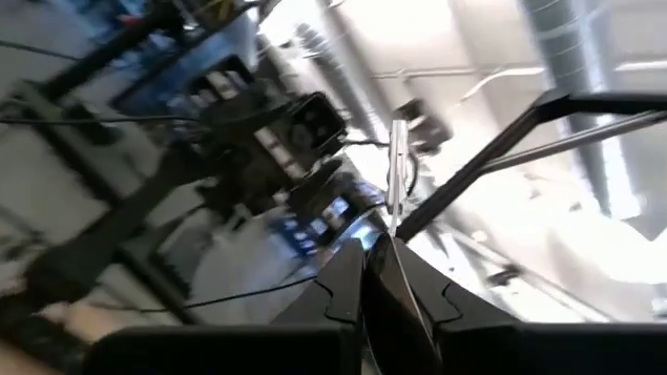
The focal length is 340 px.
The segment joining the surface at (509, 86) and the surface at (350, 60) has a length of 1.99m.
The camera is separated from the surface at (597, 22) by 1.62m.
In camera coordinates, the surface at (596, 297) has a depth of 3.49m.
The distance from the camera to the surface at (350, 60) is 4.09m.
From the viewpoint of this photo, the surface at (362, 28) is 3.71m away.
